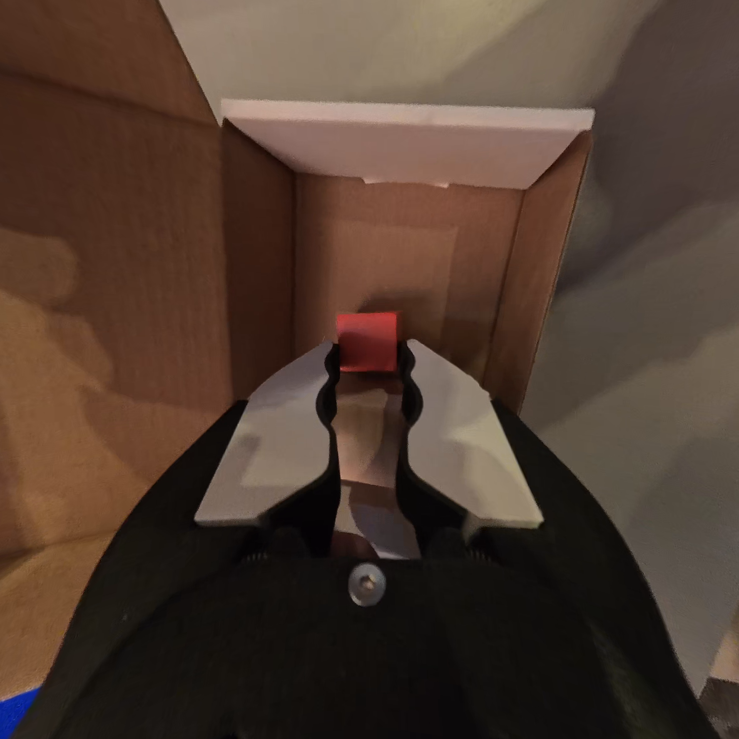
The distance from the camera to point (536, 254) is 108 mm.
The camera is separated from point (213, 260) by 106 mm.
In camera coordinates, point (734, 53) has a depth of 106 mm.
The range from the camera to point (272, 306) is 141 mm.
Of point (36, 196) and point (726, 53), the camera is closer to point (36, 196).
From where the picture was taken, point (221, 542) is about 58 mm away.
